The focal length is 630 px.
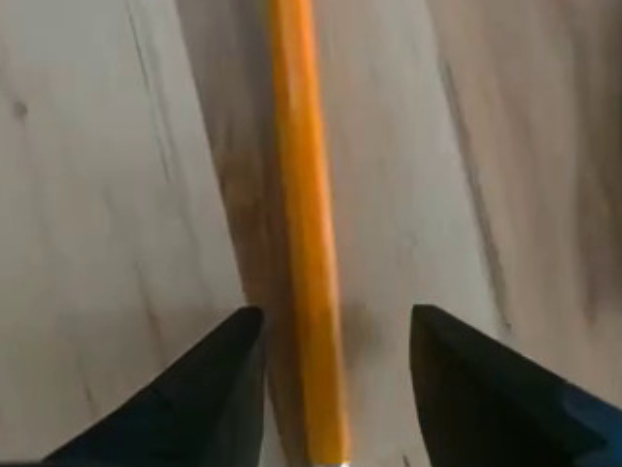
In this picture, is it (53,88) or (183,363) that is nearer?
(183,363)

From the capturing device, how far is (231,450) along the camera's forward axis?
2.86 inches

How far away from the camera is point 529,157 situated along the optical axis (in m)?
0.115

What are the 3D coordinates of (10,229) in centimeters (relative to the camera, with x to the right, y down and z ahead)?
(-5.1, -0.1, 10.5)

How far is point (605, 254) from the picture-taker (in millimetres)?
117

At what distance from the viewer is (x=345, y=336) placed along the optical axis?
0.112m

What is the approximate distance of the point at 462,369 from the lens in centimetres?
8.3

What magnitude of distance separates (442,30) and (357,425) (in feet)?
0.235

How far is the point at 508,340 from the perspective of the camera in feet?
0.381

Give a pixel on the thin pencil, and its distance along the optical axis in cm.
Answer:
(299, 223), 10.6 cm

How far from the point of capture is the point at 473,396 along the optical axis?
80 mm

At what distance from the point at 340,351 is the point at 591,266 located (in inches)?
1.94

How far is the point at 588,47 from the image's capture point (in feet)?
0.376

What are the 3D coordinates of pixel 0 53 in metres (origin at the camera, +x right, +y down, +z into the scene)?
(-0.052, -0.030, 0.103)

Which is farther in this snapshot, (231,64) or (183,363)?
(231,64)

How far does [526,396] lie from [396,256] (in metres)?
0.043

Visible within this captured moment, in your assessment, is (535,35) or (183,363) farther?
(535,35)

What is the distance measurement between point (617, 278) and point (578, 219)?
0.044 feet
